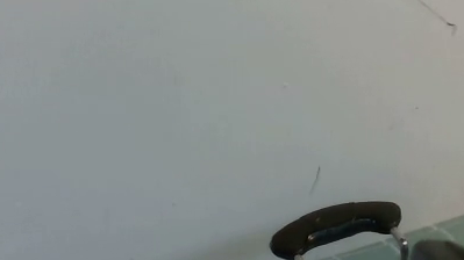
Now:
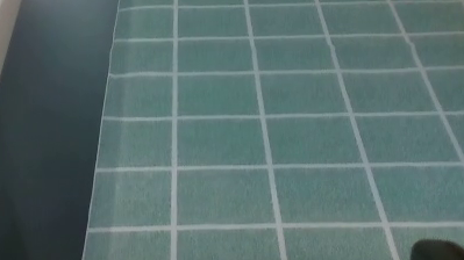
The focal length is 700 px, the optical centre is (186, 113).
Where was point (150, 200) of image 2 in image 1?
out of view
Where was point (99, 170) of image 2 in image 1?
out of view
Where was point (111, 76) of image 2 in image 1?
out of view
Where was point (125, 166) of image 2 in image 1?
out of view
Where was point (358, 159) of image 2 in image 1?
out of view
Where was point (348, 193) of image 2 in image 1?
out of view
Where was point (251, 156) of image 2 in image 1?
out of view
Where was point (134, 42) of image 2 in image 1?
out of view
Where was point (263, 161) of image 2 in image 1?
out of view
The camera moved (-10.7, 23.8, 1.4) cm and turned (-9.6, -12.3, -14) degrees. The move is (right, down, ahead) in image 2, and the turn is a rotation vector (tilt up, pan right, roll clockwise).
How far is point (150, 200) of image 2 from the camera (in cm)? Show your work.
Match in image 1: out of view, so can't triangulate
Depth by eye ≈ 35.7 cm
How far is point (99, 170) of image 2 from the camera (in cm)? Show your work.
Match in image 1: out of view, so can't triangulate
Depth by eye ≈ 37.6 cm
